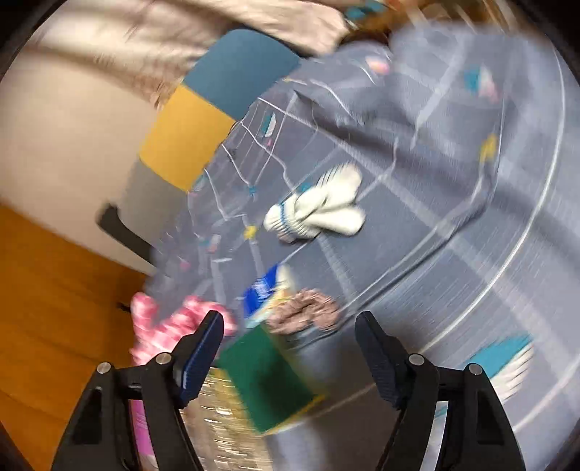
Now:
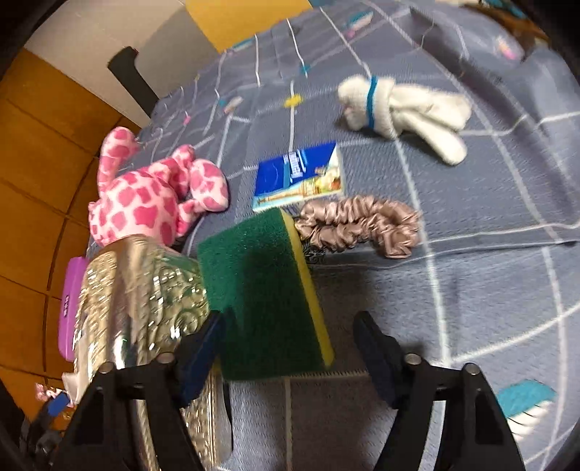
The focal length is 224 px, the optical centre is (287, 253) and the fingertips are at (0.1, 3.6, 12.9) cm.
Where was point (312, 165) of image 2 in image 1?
[269, 286]
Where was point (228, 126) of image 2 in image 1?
[217, 268]
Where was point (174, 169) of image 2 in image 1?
[191, 315]
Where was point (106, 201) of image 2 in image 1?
[155, 349]
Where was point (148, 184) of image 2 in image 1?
[179, 331]
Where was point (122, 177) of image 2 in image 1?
[156, 329]
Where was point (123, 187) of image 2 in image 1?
[163, 337]
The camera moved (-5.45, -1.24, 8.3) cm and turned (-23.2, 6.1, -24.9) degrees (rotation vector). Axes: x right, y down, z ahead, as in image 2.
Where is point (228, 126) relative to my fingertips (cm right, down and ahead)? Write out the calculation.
In image 1: (217, 268)
Lens distortion: too large to triangulate
Depth ~ 26.1 cm
Right of the camera ~ -8.1 cm
Down from the camera ~ -17.3 cm
Offset = (right, down, depth) - fingertips = (-8.1, -17.3, 26.1) - (0.1, 3.6, 12.9) = (-8.2, -20.9, 13.2) cm
If I closed now, would that point be between the fingertips? no
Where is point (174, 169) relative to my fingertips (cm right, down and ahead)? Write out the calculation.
In image 1: (191, 315)
Lens distortion: too large to triangulate
Depth ~ 19.0 cm
Right of the camera ~ -11.3 cm
Down from the camera ~ -8.4 cm
Offset = (right, down, depth) - fingertips = (-11.3, -8.4, 19.0) - (0.1, 3.6, 12.9) = (-11.4, -12.0, 6.1) cm
If I closed now, would that point be between the fingertips? no
